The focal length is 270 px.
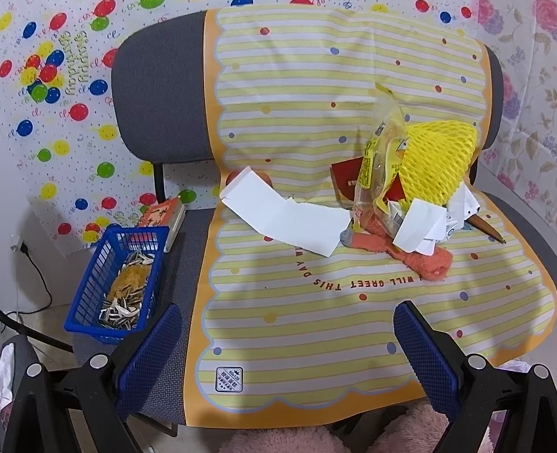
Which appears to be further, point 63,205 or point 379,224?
point 63,205

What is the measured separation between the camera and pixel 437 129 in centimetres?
33.2

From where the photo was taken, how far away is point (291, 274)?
1.127ft

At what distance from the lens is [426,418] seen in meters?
0.21

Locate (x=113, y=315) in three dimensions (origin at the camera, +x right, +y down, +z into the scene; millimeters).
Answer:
(-198, 105, 263)

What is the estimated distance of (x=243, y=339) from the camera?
0.914ft

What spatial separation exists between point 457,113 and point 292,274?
45.6cm

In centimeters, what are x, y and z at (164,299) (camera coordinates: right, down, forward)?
(-15.1, 9.6, 32.3)

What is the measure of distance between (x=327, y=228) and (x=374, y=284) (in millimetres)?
111

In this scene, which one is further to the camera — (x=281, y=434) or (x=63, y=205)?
(x=63, y=205)

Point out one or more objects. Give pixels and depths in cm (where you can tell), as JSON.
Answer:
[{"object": "yellow striped sheet", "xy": [306, 308], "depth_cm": 30.1}, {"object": "book", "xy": [161, 215], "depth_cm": 41.9}, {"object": "yellow foam net", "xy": [436, 161]}]

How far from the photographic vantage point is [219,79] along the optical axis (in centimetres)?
38.1

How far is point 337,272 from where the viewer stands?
13.12 inches

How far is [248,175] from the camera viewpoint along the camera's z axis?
43.8cm

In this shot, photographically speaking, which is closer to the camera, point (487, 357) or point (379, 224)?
point (487, 357)

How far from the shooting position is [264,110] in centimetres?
40.6

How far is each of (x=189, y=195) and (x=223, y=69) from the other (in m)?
0.37

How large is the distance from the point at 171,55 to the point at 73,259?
2.221 feet
